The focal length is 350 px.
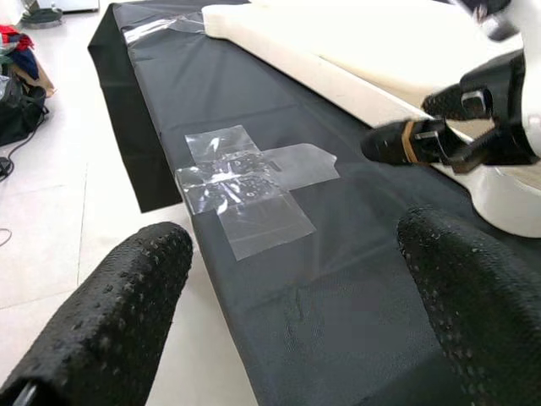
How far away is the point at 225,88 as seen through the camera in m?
0.386

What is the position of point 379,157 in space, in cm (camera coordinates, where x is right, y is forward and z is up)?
(7.2, 23.3, 2.9)

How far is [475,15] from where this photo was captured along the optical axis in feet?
0.553

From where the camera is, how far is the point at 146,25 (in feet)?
1.807

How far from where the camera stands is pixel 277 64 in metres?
0.418

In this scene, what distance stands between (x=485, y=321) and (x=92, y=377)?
7.1 cm

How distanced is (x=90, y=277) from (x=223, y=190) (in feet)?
0.610

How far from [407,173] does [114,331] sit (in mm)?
252

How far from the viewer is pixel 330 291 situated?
187 millimetres

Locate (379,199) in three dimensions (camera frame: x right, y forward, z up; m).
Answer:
(0.077, 0.247, 0.001)

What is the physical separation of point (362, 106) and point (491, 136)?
0.521ft

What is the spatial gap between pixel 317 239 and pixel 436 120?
97 mm

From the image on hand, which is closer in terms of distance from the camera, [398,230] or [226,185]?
[398,230]

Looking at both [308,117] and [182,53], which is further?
[182,53]

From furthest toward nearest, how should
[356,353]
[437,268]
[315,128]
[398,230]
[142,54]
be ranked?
[142,54], [315,128], [356,353], [398,230], [437,268]

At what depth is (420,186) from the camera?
10.12 inches

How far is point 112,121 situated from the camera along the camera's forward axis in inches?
31.50

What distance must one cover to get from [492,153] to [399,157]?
0.051 metres

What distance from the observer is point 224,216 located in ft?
0.766

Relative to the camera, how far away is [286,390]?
0.148 meters

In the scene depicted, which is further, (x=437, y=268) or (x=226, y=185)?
(x=226, y=185)

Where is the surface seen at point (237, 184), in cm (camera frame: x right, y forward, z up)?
(-2.6, 25.9, 1.2)

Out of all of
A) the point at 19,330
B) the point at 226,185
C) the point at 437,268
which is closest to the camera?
the point at 437,268
